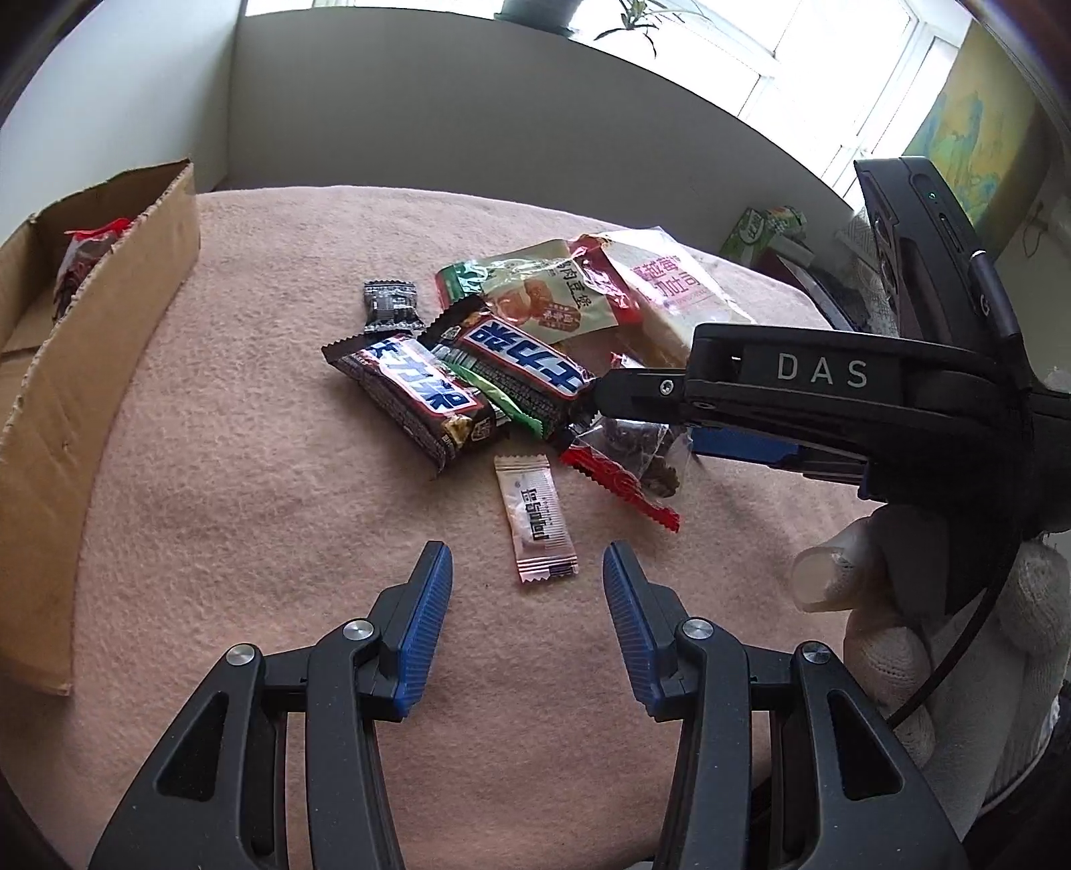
- Is the small pink sachet at (x=536, y=519) narrow enough to fit between fingers that open to 38mm?
[A] No
[B] Yes
- [B] Yes
- Which direction in the image, down or up, should the small pink sachet at (x=536, y=519) be moved toward the small black candy at (x=392, y=305)?
[A] up
[B] down
- [A] up
